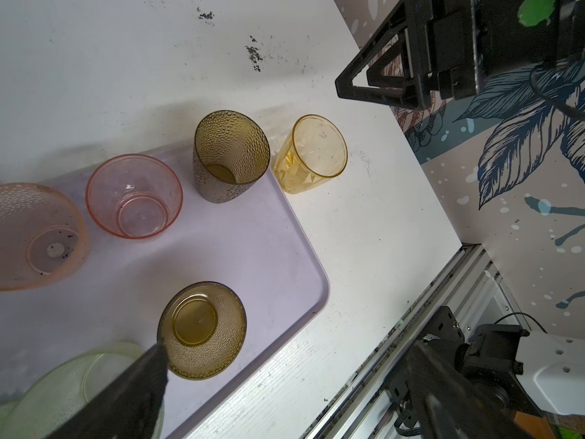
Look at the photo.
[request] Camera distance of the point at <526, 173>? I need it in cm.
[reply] 47.1
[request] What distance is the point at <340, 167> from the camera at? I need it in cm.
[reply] 32.6
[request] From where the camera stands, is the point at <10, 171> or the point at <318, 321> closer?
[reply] point at <10, 171>
